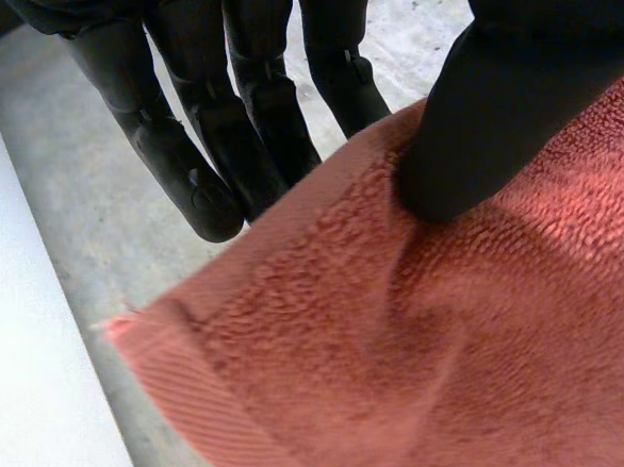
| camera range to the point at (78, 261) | 25.6 inches |
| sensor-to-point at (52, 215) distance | 27.1 inches |
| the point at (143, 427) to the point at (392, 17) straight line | 27.1 inches |
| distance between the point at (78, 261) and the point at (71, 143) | 8.8 inches |
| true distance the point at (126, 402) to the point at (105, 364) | 2.5 inches |
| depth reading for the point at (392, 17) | 25.3 inches |
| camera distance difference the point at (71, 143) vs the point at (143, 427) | 7.4 inches |
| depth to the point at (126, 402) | 22.0 inches |
